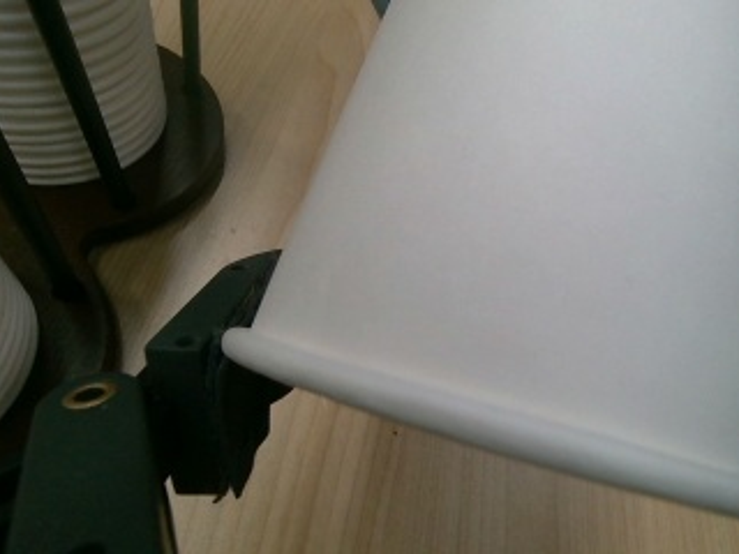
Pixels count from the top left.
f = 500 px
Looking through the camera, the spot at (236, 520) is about 15.4 centimetres away.
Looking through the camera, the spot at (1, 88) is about 14.9 centimetres away.
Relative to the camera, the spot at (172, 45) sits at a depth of 25.2 centimetres.
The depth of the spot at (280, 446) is 16.7 centimetres.
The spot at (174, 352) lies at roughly 6.7 centimetres from the camera.
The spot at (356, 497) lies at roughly 16.4 centimetres from the camera.
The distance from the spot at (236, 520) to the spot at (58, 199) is 12.4 centimetres.
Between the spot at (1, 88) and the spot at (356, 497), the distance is 16.0 centimetres.
